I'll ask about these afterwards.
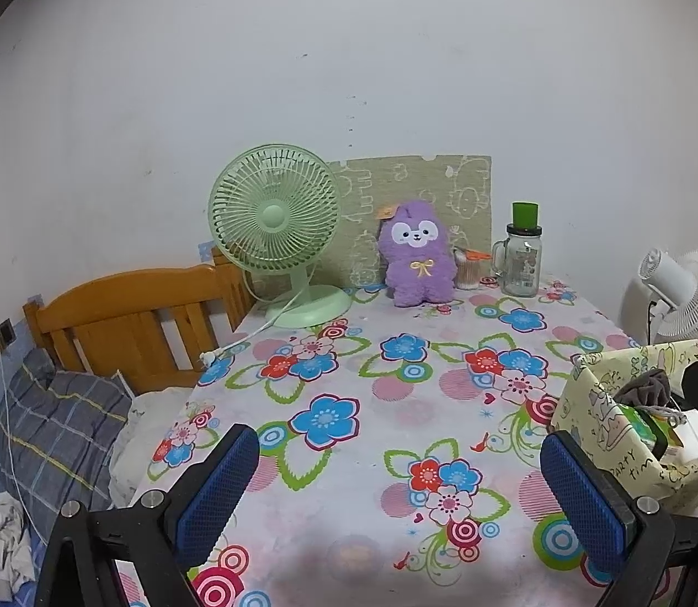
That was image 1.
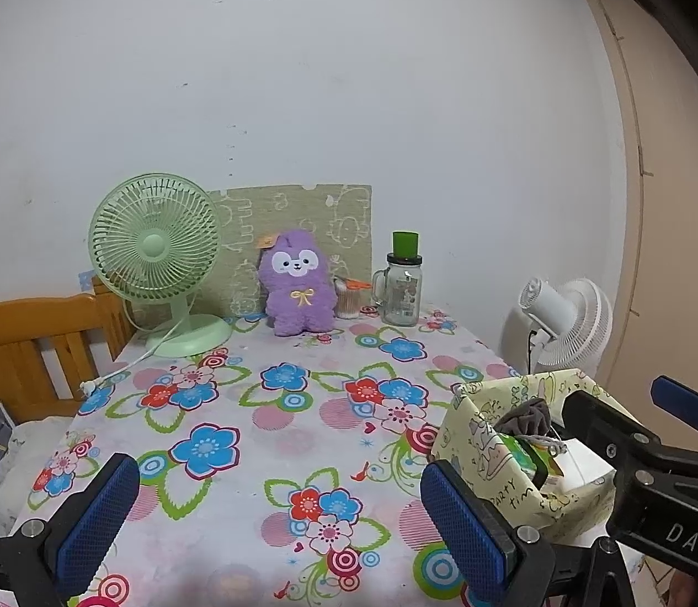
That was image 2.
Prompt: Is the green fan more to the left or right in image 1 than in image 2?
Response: Right

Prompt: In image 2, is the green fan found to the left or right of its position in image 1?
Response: Left

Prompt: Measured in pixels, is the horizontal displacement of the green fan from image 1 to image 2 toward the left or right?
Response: Left

